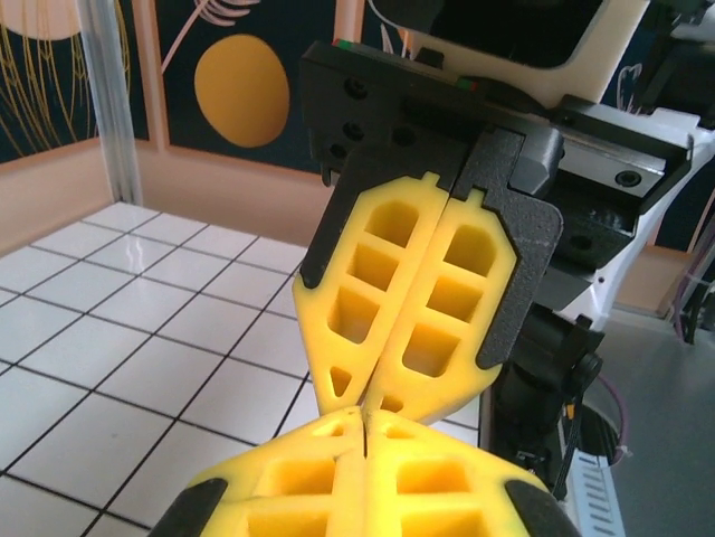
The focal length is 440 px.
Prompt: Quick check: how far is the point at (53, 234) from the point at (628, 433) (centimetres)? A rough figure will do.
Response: Roughly 86 cm.

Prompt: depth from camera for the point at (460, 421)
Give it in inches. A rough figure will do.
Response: Close to 19 in.

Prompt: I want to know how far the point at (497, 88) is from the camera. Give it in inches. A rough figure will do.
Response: Somewhere near 5 in.

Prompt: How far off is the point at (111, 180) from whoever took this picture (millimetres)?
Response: About 863 mm from the camera.

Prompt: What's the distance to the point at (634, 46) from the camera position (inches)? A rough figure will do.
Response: I'd estimate 22 in.

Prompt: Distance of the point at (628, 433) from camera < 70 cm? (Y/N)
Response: Y

